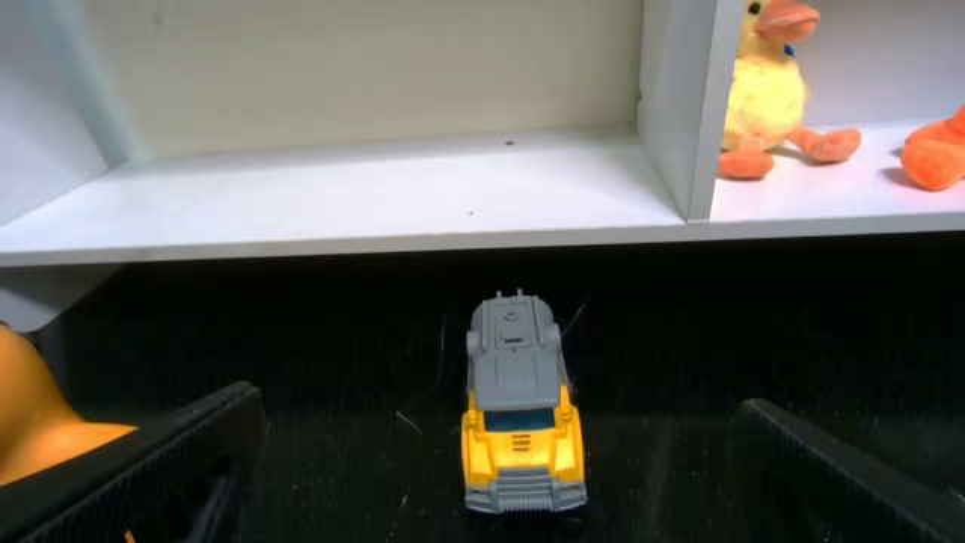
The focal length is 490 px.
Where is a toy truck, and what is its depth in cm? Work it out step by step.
Pixel: (520, 420)
Edges: (508, 297), (527, 510)
Size in the image = √((527 - 508)² + (510 - 297)²) = 214 px
Real size ≈ 10.8 cm
Distance from the camera = focal length × real size / size in the image = 490 × 10.8 / 214 = 24.7 cm
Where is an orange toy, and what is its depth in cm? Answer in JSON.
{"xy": [932, 157], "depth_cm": 27.9}
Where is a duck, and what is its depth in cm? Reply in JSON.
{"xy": [769, 88], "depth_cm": 32.0}
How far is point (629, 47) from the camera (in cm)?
41.3
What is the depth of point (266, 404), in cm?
33.0
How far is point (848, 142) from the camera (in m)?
0.321
